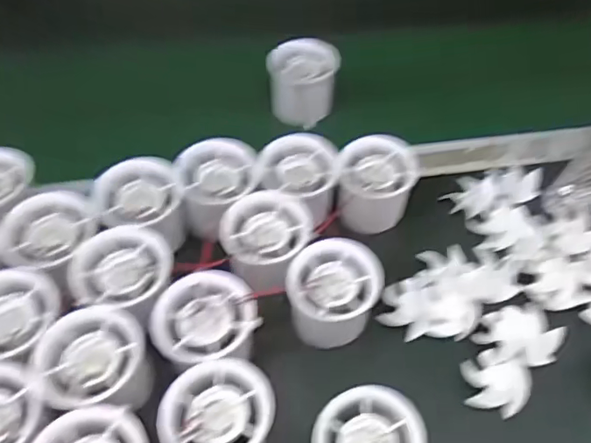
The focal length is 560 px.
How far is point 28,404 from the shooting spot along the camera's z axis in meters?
0.310

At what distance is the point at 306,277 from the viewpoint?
1.183 ft

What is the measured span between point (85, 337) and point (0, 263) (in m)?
0.076

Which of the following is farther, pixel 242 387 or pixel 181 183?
pixel 181 183

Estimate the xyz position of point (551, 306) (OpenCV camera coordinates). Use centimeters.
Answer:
(18.3, 6.1, 38.6)

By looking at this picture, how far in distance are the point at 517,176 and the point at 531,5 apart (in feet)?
1.317

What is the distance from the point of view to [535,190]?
0.445 m

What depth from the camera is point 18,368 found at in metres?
0.318

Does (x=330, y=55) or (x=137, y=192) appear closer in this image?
(x=137, y=192)

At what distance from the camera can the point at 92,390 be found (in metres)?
0.323

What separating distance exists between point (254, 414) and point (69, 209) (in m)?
0.184

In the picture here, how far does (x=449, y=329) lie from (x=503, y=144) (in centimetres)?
20.1

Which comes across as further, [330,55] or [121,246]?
[330,55]

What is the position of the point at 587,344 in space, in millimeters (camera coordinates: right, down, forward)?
(210, 89, 386)

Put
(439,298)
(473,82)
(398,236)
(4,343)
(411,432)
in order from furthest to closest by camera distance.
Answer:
1. (473,82)
2. (398,236)
3. (439,298)
4. (4,343)
5. (411,432)

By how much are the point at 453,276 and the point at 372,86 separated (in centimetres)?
50.0

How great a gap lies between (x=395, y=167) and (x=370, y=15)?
0.480 meters

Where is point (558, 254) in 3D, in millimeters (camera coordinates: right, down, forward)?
(196, 24, 401)

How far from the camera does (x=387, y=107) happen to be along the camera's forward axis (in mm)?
835

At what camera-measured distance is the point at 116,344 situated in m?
0.335

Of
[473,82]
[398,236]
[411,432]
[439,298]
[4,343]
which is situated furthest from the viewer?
[473,82]

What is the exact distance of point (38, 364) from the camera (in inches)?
12.61

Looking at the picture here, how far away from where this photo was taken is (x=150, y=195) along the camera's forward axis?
395 millimetres
